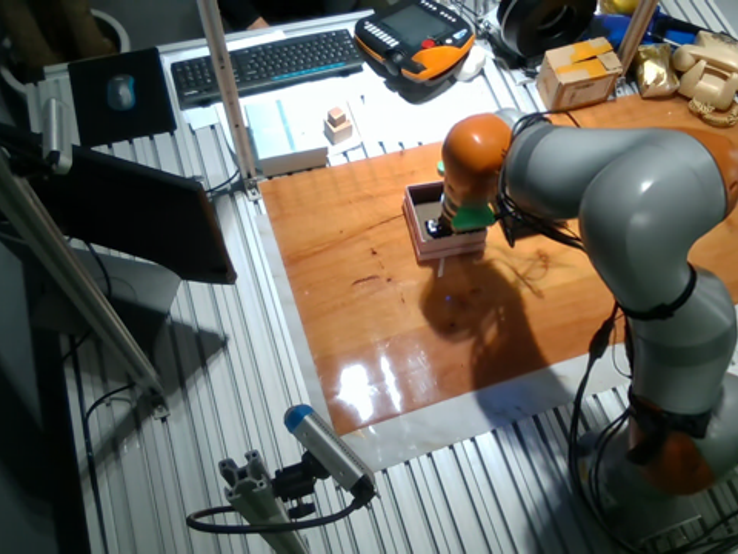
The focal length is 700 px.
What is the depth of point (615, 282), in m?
0.84
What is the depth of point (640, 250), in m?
0.79
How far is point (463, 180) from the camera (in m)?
1.14
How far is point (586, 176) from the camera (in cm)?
92.8
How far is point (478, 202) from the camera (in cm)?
122.5
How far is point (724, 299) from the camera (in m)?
0.88
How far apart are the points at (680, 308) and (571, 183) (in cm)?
21.9
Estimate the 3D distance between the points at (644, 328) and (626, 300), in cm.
5.7
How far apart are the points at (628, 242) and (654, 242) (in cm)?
3.0
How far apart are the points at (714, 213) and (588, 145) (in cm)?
19.8
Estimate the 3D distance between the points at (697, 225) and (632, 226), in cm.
8.3
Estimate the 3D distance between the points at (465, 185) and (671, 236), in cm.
43.7
